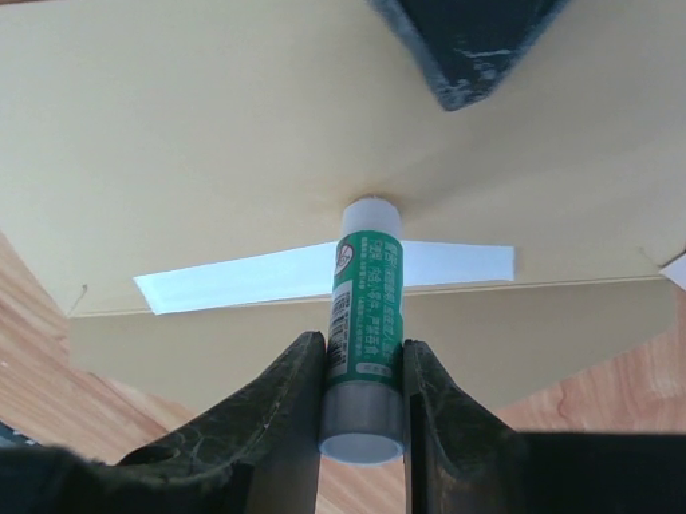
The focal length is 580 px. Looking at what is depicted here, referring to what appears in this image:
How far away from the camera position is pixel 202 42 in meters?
0.145

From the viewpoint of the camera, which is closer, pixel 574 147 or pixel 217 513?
pixel 217 513

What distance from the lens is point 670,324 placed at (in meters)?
0.208

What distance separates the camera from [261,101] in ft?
0.509

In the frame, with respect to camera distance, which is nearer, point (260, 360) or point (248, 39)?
point (248, 39)

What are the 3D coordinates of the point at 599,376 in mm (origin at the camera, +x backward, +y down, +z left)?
(-239, 52, -111)

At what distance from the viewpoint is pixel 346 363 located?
0.439ft

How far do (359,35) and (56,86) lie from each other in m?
0.080

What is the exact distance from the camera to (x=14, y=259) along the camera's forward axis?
0.663ft

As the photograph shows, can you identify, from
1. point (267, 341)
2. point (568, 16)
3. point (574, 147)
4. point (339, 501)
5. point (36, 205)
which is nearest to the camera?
point (568, 16)

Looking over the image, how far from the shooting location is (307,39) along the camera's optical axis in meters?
0.143

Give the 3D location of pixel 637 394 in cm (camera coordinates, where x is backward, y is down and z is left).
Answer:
(-24.6, 6.2, -13.2)

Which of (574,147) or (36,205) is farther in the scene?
(36,205)

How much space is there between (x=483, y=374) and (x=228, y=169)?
0.112 meters

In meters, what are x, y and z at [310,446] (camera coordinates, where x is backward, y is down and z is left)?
(-0.120, 0.040, 0.007)

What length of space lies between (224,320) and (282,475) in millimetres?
136

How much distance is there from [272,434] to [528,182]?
0.381ft

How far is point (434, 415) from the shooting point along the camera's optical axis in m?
0.089

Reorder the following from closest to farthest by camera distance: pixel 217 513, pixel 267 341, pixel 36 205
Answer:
pixel 217 513 < pixel 36 205 < pixel 267 341

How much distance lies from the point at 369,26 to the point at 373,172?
4.2 cm

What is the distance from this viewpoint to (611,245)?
7.26 inches

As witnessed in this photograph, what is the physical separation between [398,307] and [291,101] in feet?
0.201

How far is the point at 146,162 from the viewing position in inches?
6.74
